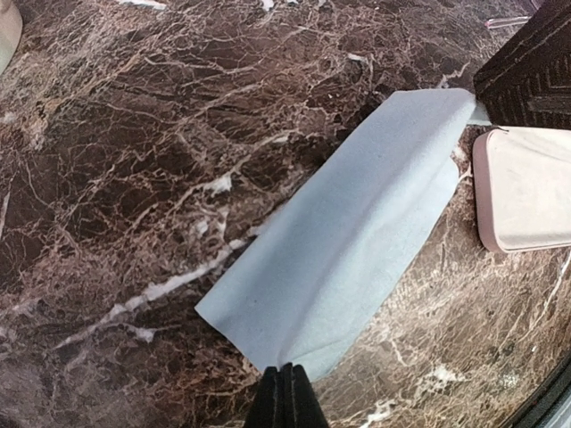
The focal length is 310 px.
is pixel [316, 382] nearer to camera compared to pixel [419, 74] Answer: yep
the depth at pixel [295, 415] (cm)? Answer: 6.3 centimeters
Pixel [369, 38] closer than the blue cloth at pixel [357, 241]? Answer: nope
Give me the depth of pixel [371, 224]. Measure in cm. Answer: 11.2 centimeters
